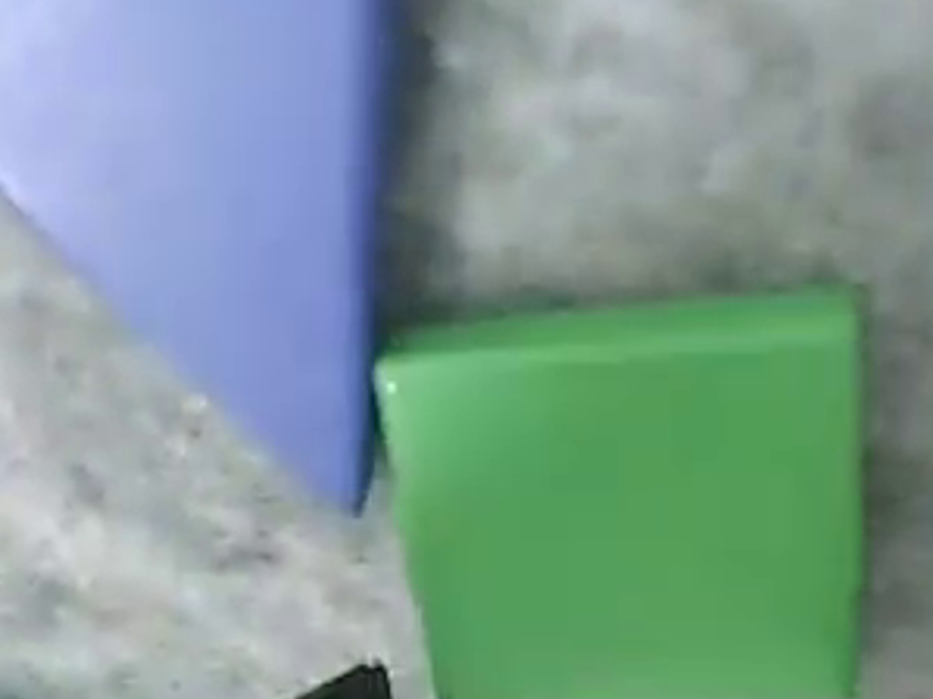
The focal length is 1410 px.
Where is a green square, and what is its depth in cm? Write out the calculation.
Location: (625, 500)
Endpoints: (399, 537), (862, 493)
Size in the image = √((862 − 399)² + (537 − 493)²) = 465 px
True size ≈ 3.4 cm
Depth = focal length × true size ÷ size in the image = 1410 × 3.4 ÷ 465 = 10.3 cm
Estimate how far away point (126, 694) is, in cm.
13.4
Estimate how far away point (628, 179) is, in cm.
10.1
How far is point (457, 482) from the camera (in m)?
0.106
